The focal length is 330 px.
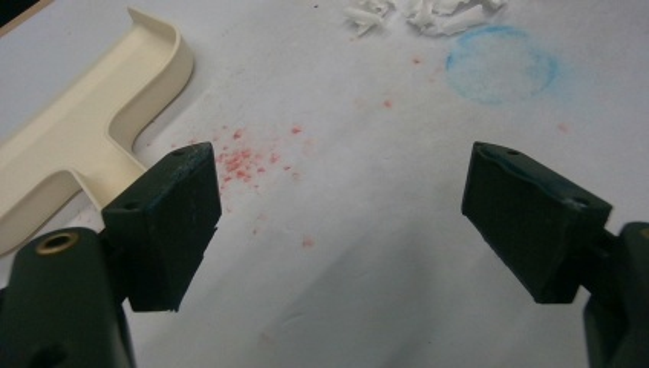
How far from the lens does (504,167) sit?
8.3 cm

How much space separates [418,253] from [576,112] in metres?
0.09

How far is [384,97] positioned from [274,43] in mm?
85

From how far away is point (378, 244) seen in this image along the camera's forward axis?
12.6 centimetres

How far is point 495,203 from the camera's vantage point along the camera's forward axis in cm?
8.7

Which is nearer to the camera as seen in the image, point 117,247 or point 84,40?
point 117,247

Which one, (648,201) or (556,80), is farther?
(556,80)

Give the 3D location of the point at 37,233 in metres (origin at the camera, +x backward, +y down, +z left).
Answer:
(-0.175, 0.026, 0.153)

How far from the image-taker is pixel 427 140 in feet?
0.47

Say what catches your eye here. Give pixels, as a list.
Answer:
- blue chalk ring [499,65]

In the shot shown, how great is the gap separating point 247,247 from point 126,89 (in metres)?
0.15

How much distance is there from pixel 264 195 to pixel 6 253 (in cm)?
14.2

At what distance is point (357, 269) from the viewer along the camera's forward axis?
12.4 centimetres

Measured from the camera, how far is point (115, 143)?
16.3cm

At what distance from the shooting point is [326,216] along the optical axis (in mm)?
137

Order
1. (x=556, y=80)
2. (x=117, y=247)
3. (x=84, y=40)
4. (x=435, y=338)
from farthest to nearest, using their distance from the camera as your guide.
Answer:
1. (x=84, y=40)
2. (x=556, y=80)
3. (x=435, y=338)
4. (x=117, y=247)

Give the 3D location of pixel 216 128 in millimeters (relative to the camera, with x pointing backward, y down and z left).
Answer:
(-179, -30, 58)

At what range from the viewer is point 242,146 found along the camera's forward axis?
0.17 m
